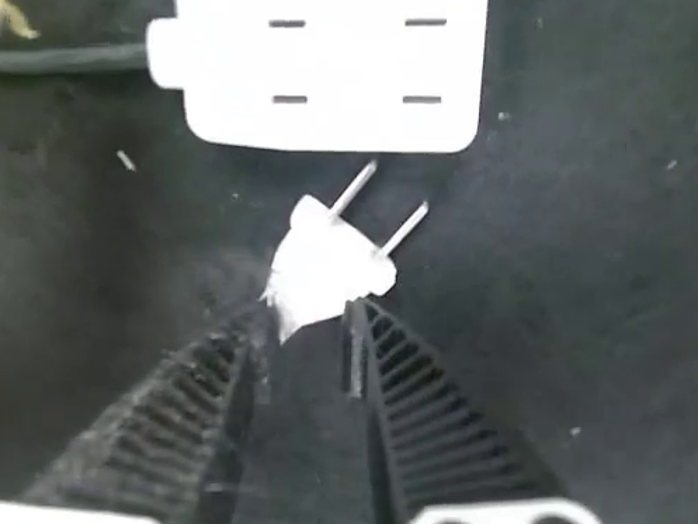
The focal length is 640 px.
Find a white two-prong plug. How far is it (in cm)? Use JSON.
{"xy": [330, 270], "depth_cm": 13.2}
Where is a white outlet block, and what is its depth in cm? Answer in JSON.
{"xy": [334, 49], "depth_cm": 10.5}
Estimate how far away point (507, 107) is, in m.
0.121
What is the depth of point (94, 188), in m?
0.133
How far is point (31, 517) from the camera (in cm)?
7.6
